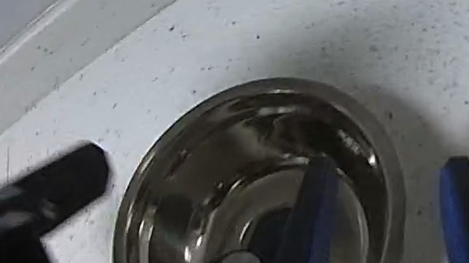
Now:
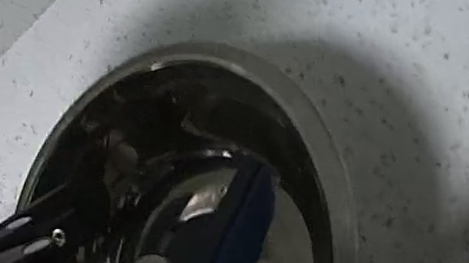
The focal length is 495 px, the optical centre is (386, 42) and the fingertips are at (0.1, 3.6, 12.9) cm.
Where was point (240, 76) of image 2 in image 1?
[332, 106]
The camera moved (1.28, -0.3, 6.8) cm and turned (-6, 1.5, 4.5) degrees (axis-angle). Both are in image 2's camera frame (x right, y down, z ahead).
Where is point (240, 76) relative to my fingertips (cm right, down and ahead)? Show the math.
Same point in image 1: (332, 106)
Lens distortion: small
Corrected for the turn = (332, 106) rotated by (6, -1.5, -4.5) degrees = (322, 58)
Disparity in x = 322 - 240 = 82 px
Pixels from centre = 322 - 386 = -64 px
Depth = (focal length × move right - pixels from centre × move ahead) / disparity = (495 × 1.28 - (-64) × 6.8) / 82 = (633.6 - (-435.2)) / 82 = 1068.8 / 82 = 13.0 cm
Right of the camera ≈ -4.0 cm
Down from the camera ≈ 0.9 cm
From the fingertips = (right, down, depth) - fingertips = (-4.0, 0.9, 13.0) - (0.1, 3.6, 12.9) = (-4.1, -2.7, 0.1) cm
If I closed now, would that point be between the fingertips? no
